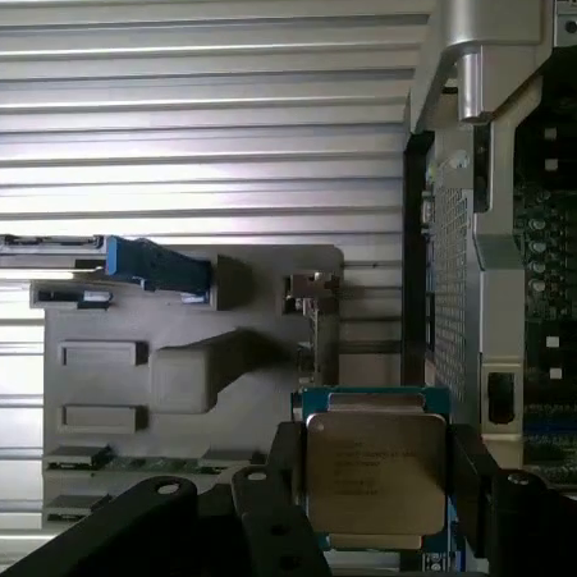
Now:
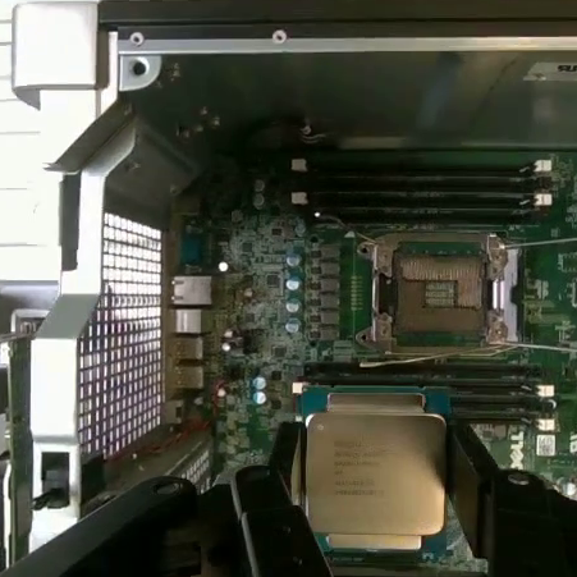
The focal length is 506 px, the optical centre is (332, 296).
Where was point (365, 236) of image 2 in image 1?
out of view
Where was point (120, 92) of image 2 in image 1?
[554, 49]
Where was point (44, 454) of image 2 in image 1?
[490, 375]
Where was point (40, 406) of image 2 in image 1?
[489, 331]
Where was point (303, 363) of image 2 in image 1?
[543, 321]
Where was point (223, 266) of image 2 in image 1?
hidden
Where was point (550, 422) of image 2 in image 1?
out of view
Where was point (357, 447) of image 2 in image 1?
moved
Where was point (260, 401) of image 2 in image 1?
hidden
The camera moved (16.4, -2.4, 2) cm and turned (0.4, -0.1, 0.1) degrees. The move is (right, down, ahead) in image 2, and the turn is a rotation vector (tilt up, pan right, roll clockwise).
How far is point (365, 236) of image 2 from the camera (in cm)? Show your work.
Same point in image 1: out of view, so can't triangulate
Depth ≈ 32.3 cm
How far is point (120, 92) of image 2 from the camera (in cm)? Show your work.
Same point in image 1: (554, 49)
Lens distortion: small
With the camera's turn undone = (554, 49) rotated by (-0.4, 0.1, -0.1) degrees = (554, 53)
Shift in x = 554 - 120 = 434 px
Pixels from centre = 554 - 332 = 222 px
Depth = (focal length * move right - pixels from centre * move ahead) / shift = (506 * 16.4 - 222 * 2) / 434 = (8298.4 - 444) / 434 = 7854.4 / 434 = 18.1 cm
